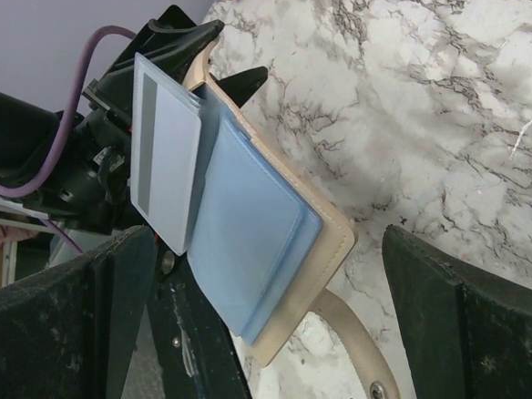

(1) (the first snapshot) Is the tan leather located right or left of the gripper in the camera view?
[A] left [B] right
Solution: [B] right
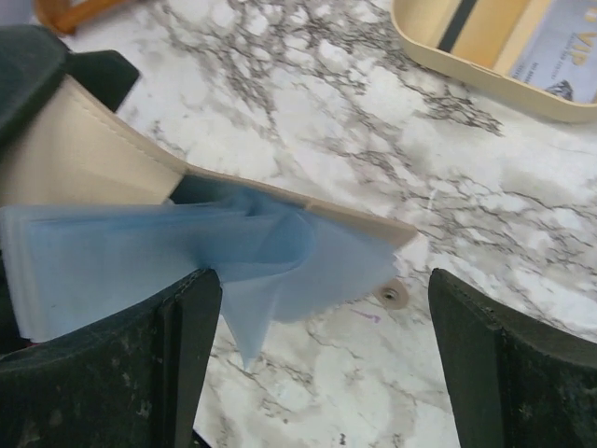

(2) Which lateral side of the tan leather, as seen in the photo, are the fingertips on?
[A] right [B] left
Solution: [A] right
